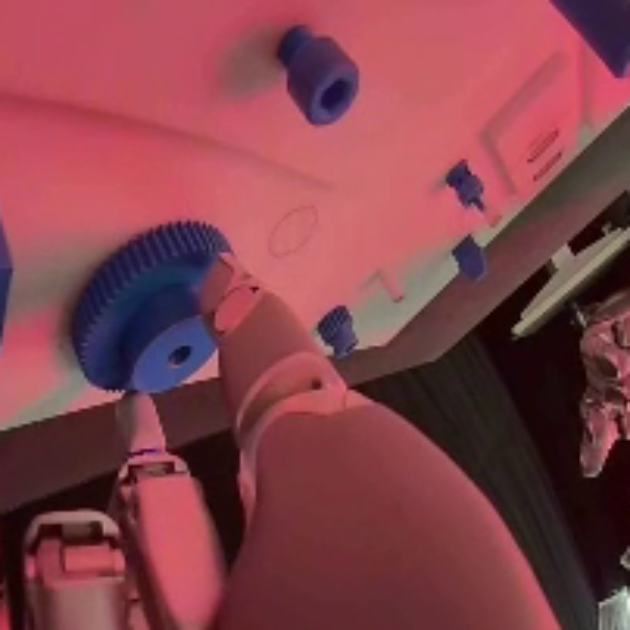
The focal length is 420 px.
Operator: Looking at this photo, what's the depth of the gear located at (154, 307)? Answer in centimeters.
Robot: About 12.0 cm from the camera.
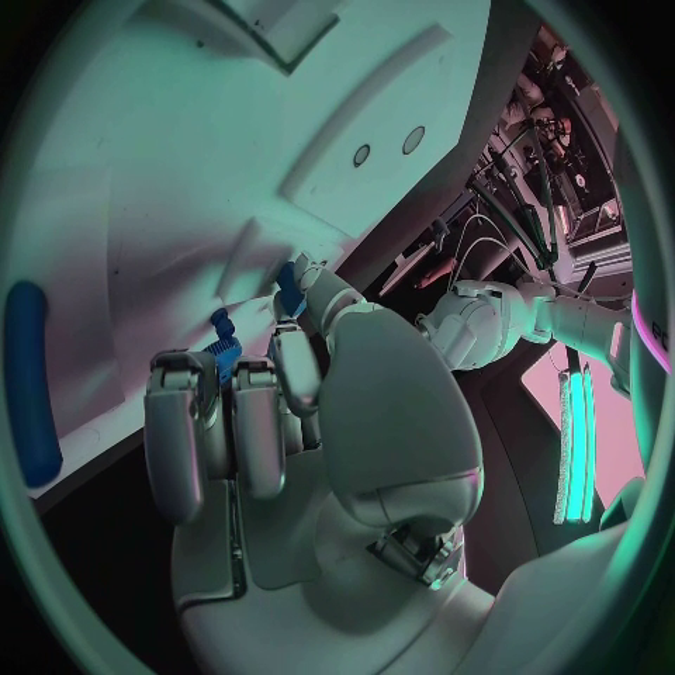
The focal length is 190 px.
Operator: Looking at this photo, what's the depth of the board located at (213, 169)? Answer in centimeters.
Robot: About 5.0 cm from the camera.
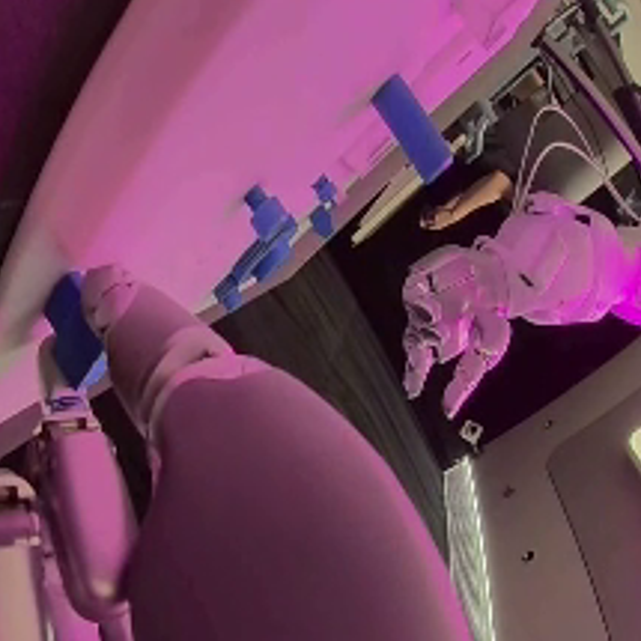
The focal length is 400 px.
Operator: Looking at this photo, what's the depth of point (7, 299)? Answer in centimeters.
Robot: About 8.7 cm from the camera.
